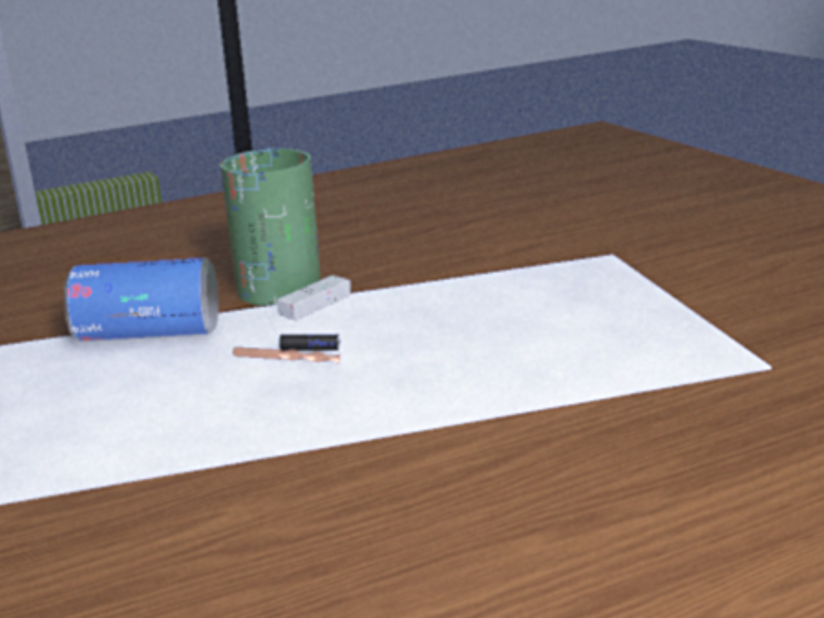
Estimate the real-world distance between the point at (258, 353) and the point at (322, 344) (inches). 2.1
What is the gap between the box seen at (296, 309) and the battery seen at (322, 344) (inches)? 2.0
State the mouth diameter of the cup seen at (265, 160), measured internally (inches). 3.0
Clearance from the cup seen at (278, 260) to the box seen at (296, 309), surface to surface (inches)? 0.3
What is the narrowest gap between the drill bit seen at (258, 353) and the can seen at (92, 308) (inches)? 1.4
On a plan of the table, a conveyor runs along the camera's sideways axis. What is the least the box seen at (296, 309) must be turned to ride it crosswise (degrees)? 42
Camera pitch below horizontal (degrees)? 24
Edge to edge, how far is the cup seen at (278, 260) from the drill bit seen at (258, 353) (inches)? 4.0
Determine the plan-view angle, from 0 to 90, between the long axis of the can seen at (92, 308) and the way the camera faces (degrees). 88
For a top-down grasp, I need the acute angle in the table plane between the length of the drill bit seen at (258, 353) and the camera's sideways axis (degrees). 12
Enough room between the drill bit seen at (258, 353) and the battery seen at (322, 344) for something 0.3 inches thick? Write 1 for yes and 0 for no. 0
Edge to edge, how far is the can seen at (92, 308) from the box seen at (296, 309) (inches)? 2.1
